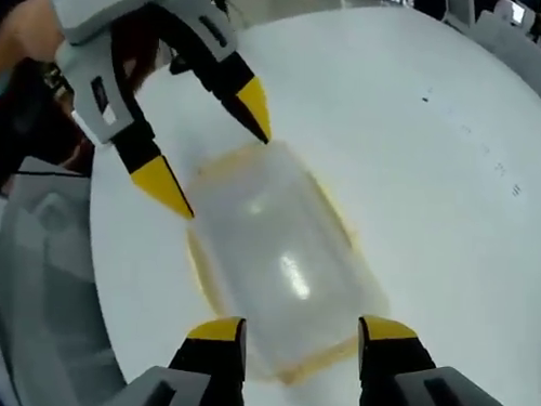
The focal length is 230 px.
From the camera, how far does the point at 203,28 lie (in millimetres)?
103

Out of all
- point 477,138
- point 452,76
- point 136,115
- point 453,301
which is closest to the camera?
point 136,115

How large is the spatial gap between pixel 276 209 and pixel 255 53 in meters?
0.37

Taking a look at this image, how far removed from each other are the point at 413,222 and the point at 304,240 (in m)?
0.12

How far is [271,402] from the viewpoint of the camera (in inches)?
6.22

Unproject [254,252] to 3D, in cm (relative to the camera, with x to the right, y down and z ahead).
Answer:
(-1.6, 5.0, 22.9)

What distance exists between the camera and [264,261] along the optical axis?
0.22 m

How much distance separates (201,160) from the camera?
0.30 metres

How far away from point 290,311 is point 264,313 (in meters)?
0.03

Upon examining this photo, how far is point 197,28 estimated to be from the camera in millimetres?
101

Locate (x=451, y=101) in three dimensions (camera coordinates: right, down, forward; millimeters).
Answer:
(309, -185, 279)

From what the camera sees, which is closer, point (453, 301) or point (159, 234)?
point (453, 301)

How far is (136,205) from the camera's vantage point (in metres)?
0.29

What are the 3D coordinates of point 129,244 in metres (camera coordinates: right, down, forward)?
(-0.192, 0.053, 0.264)

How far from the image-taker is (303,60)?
0.38 metres

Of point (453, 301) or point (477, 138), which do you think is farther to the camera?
point (477, 138)

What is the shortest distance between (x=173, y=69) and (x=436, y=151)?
1.806 ft

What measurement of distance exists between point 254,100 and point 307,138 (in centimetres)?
15.6

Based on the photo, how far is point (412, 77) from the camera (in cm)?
31.6

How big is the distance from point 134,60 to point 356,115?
0.28 metres

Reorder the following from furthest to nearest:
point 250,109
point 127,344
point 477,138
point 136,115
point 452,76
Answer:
point 452,76 → point 477,138 → point 127,344 → point 250,109 → point 136,115

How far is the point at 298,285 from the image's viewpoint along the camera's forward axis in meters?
0.21
